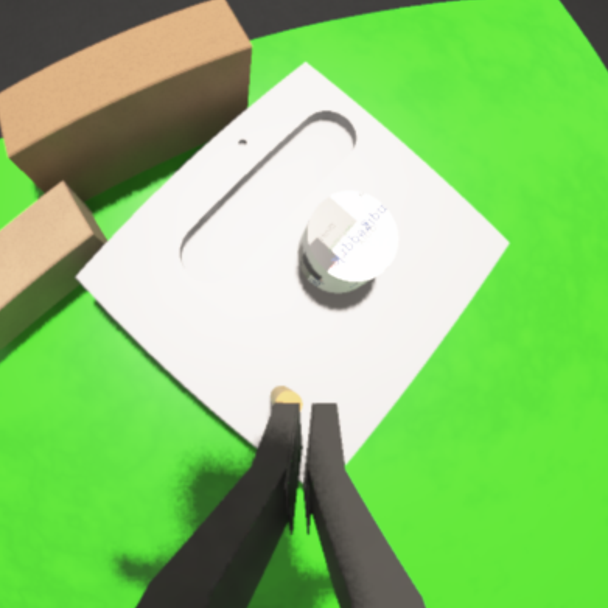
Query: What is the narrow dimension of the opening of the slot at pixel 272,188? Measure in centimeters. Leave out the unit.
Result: 3
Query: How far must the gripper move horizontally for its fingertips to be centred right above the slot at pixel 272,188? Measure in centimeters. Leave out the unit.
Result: 10
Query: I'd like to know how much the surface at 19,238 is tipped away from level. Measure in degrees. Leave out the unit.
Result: 0
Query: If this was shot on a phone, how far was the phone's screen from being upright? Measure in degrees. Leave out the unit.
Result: 80
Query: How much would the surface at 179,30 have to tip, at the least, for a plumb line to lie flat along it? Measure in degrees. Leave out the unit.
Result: 90
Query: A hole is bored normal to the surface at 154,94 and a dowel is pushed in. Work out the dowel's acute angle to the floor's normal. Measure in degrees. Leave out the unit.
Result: 90
